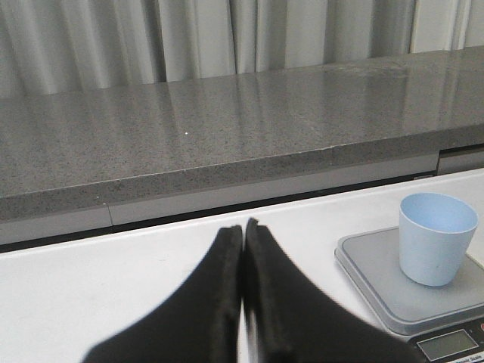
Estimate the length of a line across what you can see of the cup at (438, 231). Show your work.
True size ≈ 9.9 cm
Edge pixels: (438, 193), (438, 285)
Apparent size = 285 − 193 = 92 px
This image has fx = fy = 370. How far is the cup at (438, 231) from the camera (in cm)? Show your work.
Distance from the camera = focal length × true size ÷ apparent size = 370 × 9.9 ÷ 92 = 39.8 cm
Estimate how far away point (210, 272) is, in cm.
8.8
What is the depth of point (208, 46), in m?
1.110
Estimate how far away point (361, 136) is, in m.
0.646
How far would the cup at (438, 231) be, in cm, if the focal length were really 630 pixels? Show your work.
Distance from the camera = focal length × true size ÷ apparent size = 630 × 9.9 ÷ 92 = 67.8 cm
